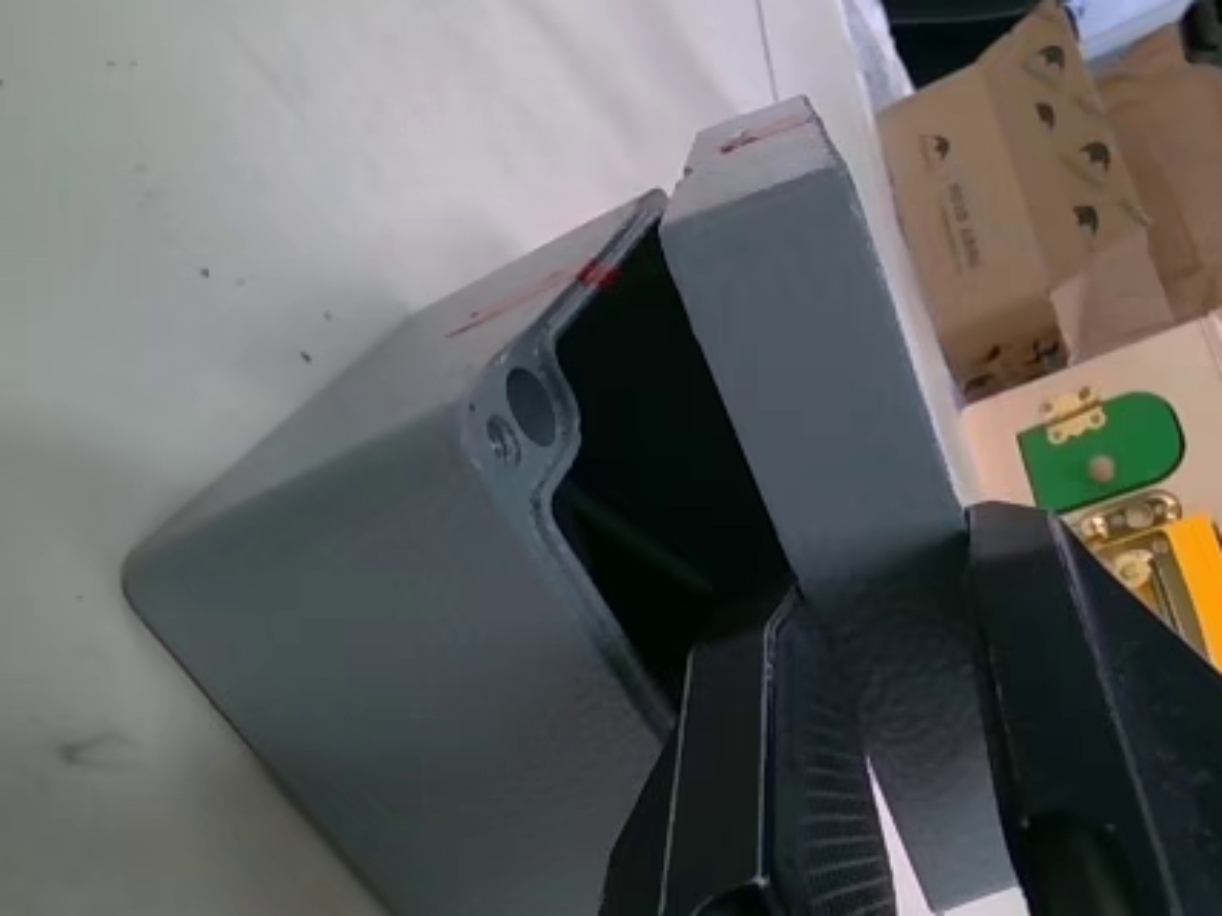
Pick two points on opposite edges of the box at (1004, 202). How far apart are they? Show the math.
True size ~ 11.3 cm
Edges: (907, 240), (1121, 158)
Size in pixels = sqrt((1121 - 907)**2 + (240 - 158)**2) = 229 px
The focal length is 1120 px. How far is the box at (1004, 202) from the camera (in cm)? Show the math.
Depth = focal length * true size / size in pixels = 1120 * 11.3 / 229 = 55.3 cm
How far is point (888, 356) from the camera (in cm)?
8.7
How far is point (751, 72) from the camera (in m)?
0.42
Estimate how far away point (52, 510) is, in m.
0.09
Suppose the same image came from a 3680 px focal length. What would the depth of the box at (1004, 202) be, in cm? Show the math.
Depth = focal length * true size / size in pixels = 3680 * 11.3 / 229 = 181.6 cm
